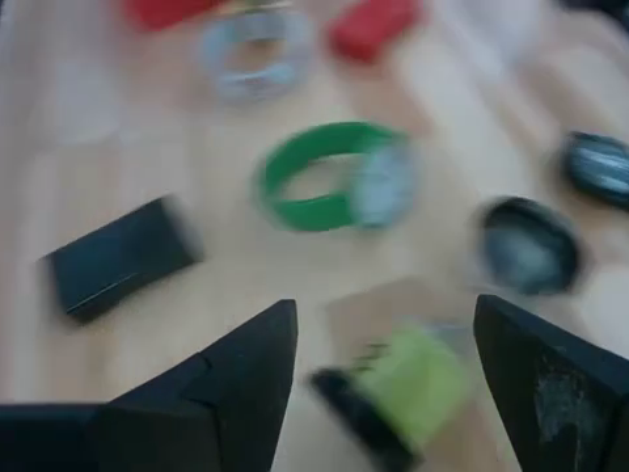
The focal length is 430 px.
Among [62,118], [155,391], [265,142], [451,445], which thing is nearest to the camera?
[155,391]

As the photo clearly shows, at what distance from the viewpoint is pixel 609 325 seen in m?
0.160

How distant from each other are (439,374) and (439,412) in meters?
0.011

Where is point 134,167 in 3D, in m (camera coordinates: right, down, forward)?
(-0.100, -0.038, 0.246)

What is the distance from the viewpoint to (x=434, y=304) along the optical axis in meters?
0.176

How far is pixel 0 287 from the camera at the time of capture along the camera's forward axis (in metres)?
0.213

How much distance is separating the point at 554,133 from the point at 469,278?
0.103 m

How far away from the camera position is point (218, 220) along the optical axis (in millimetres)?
217

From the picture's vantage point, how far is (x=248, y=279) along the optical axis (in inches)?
7.71

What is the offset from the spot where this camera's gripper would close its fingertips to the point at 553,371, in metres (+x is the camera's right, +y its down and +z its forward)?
(0.021, 0.003, -0.039)

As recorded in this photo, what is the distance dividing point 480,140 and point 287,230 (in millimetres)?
113

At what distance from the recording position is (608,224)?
0.601 feet

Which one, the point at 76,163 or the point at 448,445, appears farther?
the point at 76,163

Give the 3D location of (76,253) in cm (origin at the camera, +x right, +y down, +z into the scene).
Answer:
(-10.5, 0.8, 19.8)

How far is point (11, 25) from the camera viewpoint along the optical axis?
0.347 metres

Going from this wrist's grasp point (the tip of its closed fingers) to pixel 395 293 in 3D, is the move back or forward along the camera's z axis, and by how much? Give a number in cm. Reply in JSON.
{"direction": "forward", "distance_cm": 7.4}

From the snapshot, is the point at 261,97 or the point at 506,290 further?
the point at 261,97

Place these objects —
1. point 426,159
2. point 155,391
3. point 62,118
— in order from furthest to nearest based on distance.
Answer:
point 62,118 > point 426,159 > point 155,391

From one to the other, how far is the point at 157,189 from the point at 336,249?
105mm

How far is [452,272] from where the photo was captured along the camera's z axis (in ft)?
0.600

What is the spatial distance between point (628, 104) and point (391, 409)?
0.220 metres

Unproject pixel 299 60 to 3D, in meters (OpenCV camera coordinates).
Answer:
(-0.009, -0.106, 0.259)

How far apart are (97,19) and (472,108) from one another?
0.289m

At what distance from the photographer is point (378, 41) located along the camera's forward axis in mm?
256

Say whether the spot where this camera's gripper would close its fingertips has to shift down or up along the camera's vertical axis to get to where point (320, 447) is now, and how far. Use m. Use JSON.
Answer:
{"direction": "down", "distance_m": 0.057}

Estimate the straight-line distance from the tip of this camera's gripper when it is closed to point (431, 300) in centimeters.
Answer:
7.6

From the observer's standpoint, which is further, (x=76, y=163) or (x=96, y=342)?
(x=76, y=163)
